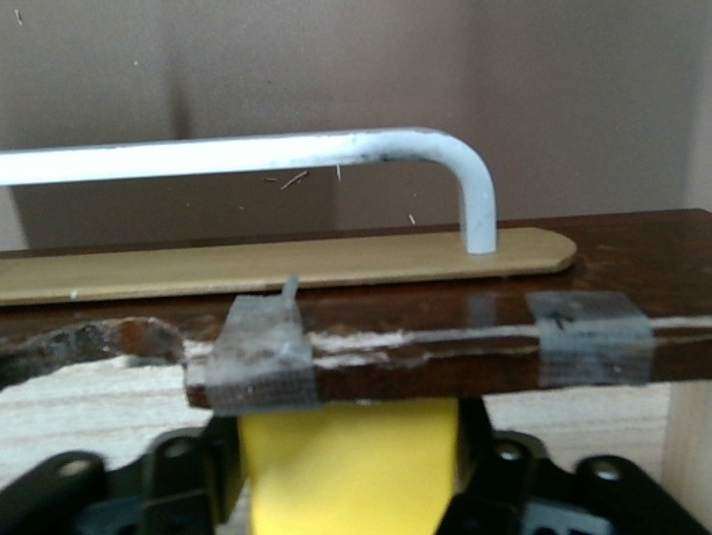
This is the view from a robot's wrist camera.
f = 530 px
Under 2.6 in from my fingertips to the yellow block at (348, 472)? Reply YES or NO. If something is missing from the image, reply 'None'.
YES
Distance between end-effector fingertips and the can at (269, 231)? If something is missing from the image, reply 'None'.
None
